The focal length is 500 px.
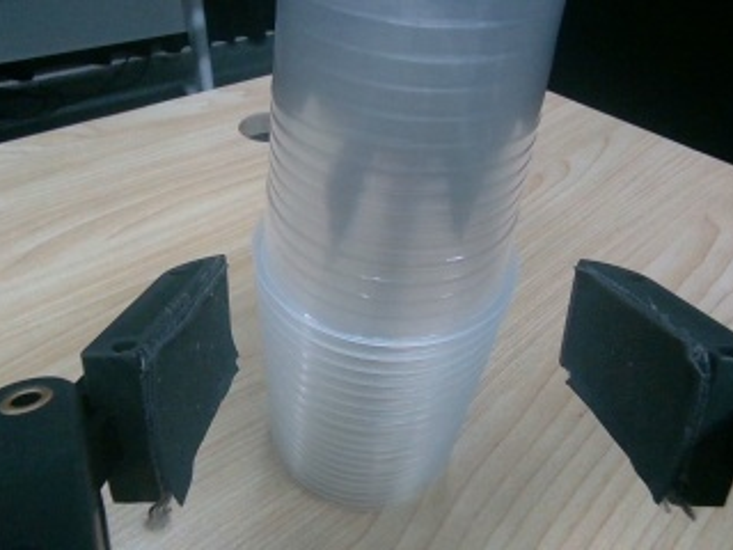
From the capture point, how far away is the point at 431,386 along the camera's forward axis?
0.125 metres

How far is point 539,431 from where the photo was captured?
0.655 ft

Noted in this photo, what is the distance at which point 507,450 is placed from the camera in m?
0.192

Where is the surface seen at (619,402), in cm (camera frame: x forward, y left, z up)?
(8.7, -4.4, -2.2)

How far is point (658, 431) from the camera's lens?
0.078 meters

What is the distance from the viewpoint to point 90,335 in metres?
0.218

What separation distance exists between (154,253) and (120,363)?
21.2 cm

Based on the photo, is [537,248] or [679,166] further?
[679,166]

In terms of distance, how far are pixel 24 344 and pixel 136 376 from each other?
0.189m

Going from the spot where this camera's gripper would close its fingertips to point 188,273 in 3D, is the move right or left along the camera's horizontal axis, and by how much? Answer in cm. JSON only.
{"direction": "left", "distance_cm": 4.0}

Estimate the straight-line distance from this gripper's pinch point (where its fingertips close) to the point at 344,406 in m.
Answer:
0.034

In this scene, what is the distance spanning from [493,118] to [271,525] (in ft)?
0.477

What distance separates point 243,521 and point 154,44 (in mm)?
2110

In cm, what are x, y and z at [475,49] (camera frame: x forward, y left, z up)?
(8.0, -1.7, 3.6)

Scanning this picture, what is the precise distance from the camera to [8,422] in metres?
0.058

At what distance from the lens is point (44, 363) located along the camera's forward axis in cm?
20.5

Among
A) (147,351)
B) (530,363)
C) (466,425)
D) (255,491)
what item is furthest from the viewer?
(530,363)

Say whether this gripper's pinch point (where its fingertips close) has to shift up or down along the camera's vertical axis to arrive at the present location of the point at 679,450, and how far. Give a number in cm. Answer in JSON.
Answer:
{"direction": "down", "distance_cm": 1.8}

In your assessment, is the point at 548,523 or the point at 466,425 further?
the point at 466,425

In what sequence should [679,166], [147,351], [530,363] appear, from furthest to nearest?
[679,166], [530,363], [147,351]

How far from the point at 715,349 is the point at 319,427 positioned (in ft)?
0.330

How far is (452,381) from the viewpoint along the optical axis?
5.03 inches

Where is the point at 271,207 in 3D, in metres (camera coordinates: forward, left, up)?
(0.112, 0.022, 0.015)

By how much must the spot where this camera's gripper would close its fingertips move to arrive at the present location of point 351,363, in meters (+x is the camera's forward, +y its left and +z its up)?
(0.005, 0.010, -0.013)

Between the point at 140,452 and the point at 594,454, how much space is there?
0.587 ft

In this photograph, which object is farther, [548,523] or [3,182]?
[3,182]

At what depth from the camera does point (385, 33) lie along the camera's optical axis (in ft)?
0.257
